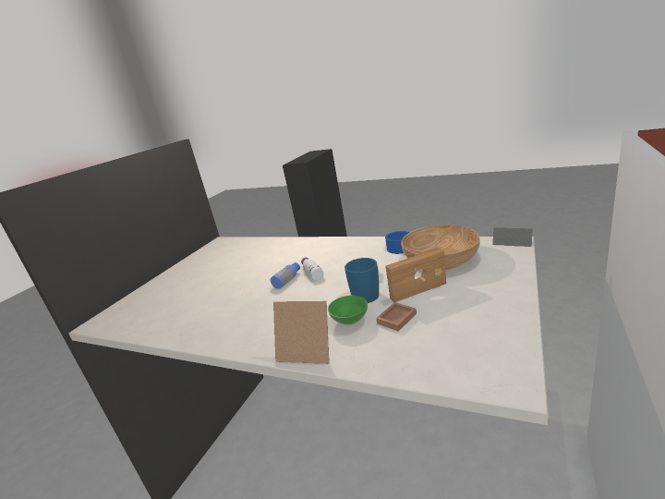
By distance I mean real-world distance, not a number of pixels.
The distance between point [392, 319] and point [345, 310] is 14 centimetres.
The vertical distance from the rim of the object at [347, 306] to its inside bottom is 4 centimetres.
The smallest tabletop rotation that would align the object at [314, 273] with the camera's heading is 18°.
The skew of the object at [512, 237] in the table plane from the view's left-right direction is 29°.
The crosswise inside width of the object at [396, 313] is 5 centimetres.
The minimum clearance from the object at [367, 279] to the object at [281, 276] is 24 centimetres.
